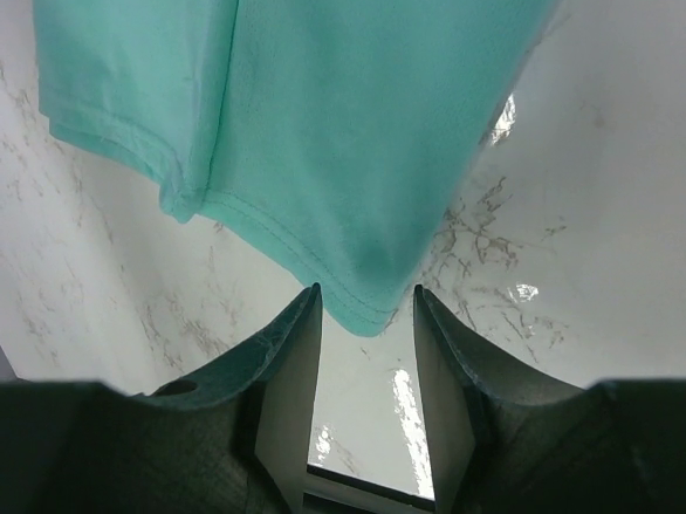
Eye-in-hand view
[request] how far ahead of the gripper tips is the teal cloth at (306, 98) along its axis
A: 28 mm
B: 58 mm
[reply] B: 58 mm
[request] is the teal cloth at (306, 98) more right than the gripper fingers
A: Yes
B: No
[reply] B: No
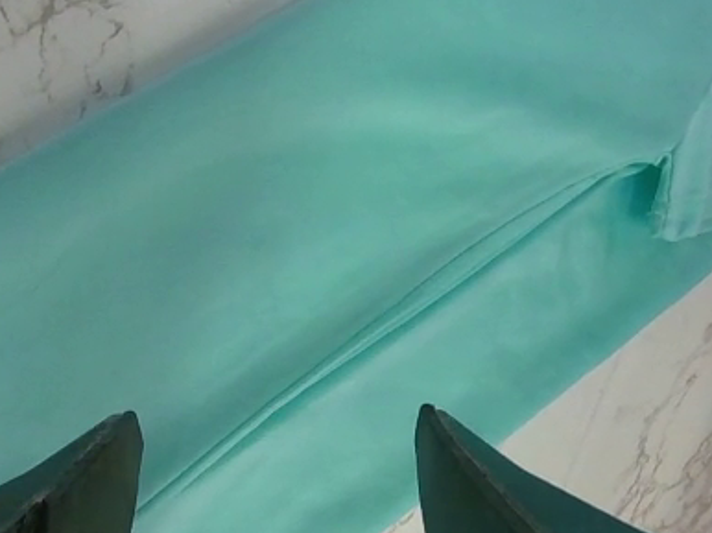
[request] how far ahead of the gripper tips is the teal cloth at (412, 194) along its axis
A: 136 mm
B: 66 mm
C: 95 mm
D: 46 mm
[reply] A: 136 mm
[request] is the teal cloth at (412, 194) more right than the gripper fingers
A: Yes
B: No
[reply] A: Yes
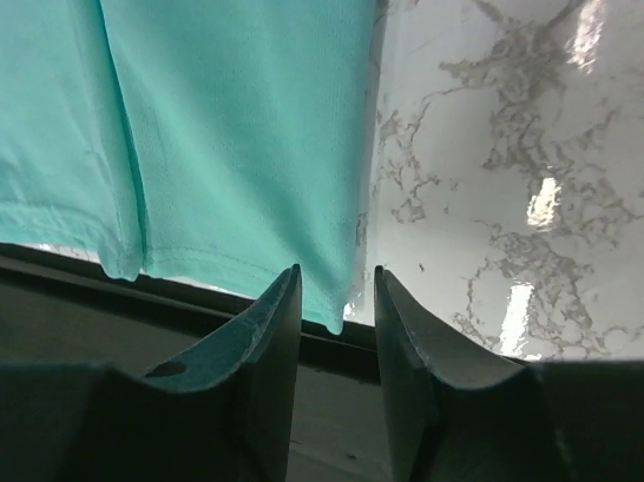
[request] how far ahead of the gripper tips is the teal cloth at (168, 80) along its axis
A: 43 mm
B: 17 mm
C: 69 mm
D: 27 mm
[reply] C: 69 mm
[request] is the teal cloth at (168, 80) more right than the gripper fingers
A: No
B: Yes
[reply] A: No
